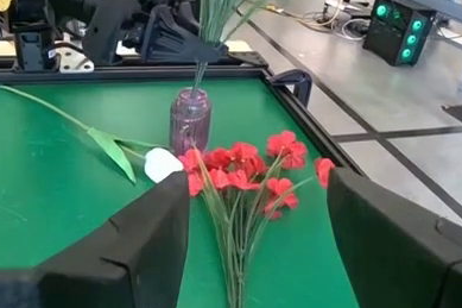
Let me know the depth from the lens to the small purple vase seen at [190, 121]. 409 mm
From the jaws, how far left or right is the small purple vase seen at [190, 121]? 37 mm left
